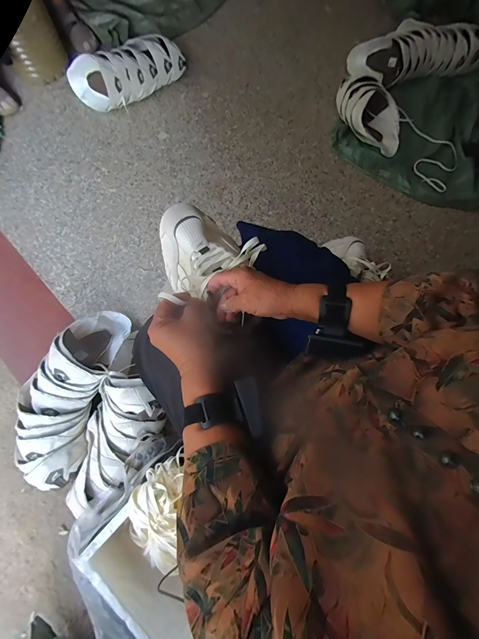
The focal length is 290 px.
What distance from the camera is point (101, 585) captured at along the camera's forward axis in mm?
570

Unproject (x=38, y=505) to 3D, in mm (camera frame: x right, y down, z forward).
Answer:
(-527, 484, 764)

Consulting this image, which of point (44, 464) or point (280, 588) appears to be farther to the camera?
point (44, 464)

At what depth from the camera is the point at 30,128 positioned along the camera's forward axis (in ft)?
3.46

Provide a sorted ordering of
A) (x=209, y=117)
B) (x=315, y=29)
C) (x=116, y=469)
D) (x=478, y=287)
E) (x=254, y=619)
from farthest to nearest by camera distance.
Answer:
1. (x=315, y=29)
2. (x=209, y=117)
3. (x=116, y=469)
4. (x=478, y=287)
5. (x=254, y=619)

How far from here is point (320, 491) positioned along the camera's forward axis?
0.696ft

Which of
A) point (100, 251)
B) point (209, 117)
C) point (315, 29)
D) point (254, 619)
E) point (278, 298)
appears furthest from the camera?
point (315, 29)

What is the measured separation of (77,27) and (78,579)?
5.972 feet

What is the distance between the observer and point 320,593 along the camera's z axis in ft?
0.54

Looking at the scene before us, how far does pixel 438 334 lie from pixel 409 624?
0.671 feet

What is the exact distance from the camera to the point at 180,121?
1089 mm

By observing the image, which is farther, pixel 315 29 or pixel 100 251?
pixel 315 29

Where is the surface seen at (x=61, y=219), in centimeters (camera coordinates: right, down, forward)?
(-58.5, -33.1, 95.5)

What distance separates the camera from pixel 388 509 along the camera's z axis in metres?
0.18

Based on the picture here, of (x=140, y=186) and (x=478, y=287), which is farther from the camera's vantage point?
(x=140, y=186)

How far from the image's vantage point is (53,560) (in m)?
0.74

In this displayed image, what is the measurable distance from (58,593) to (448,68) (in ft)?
6.84

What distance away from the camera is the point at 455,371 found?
0.740 ft

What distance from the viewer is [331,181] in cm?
100.0

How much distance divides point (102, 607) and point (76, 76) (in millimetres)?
1546

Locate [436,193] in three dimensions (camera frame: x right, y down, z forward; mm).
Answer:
(681, -435, 996)

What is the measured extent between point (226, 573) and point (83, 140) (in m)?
1.30

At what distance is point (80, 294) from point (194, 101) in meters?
0.85
